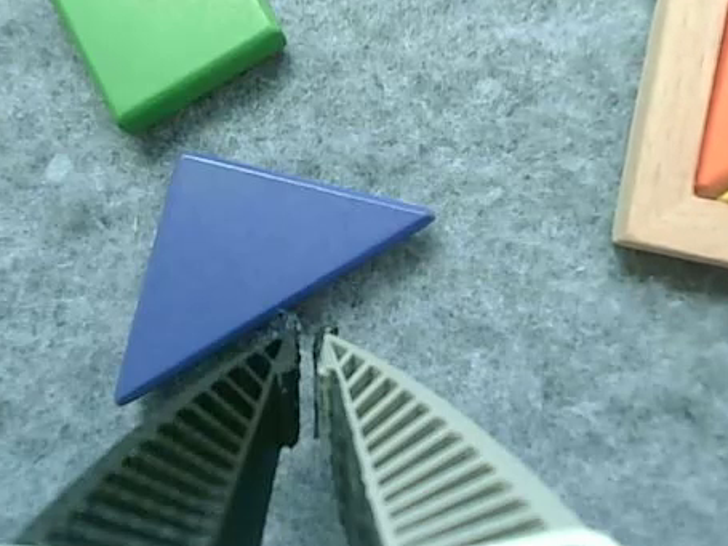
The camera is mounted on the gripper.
Operator: Which lies at the greater depth: the green square near (165, 5) or the spot at (508, 477)?
Robot: green square near (165, 5)
Operator: Find the distance between the dark blue triangle near (252, 261) and the camera. (in millimeters) Leave out the unit.
Robot: 126
Operator: Find the distance between the spot at (477, 26) and the camera. (in millimeters) Leave out the unit.
Robot: 136
Operator: distance from camera to the spot at (50, 309) (millimeters)? Leave out the unit.
Robot: 138
Operator: How far does the camera sit from the spot at (612, 149) (millimeters)? Leave out the unit.
Robot: 133
Operator: Along the viewing direction, how far away is the spot at (634, 290) (millimeters)? Leave out the unit.
Robot: 132
Operator: Depth check: is the spot at (480, 175) in front of the spot at (364, 465) from the camera's point of view?
Robot: No.
